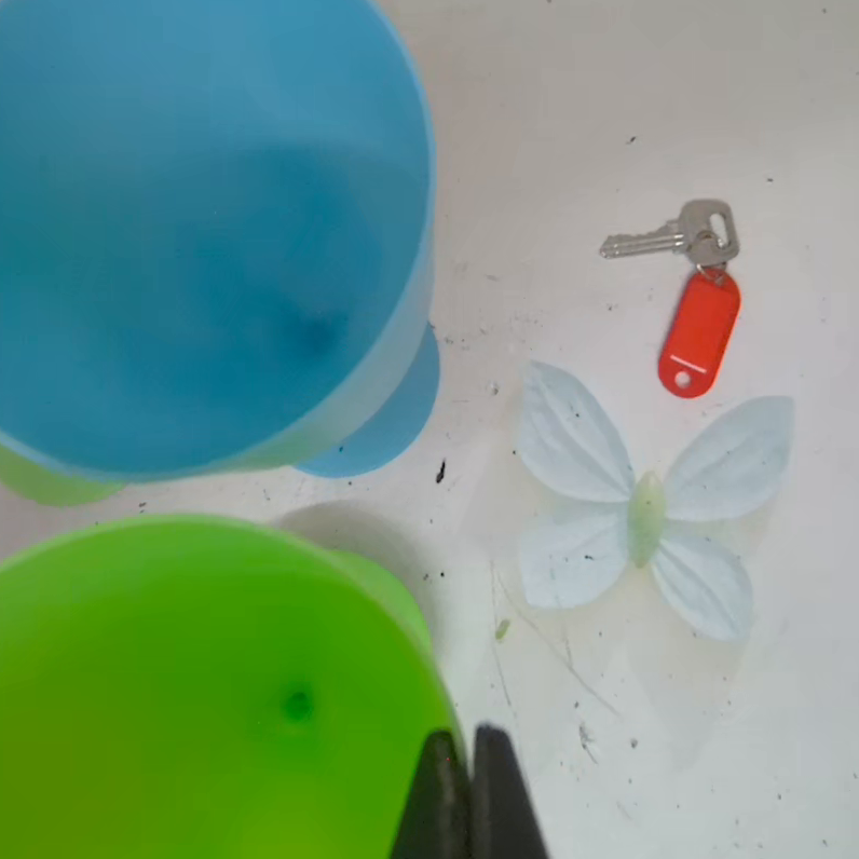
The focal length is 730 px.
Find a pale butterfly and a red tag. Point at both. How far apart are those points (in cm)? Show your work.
Pale butterfly: pixel (627, 518), depth ≈ 26.6 cm
Red tag: pixel (706, 311), depth ≈ 27.8 cm
Gap across the image ≈ 7.9 cm
Depth gap = 27.8 − 26.6 = 1.2 cm
Distance = √(gap across the image² + depth gap²) = √(7.9² + 1.2²) = 8.0 cm
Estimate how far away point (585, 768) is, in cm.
25.3
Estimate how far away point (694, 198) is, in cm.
28.6
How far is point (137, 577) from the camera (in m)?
0.105
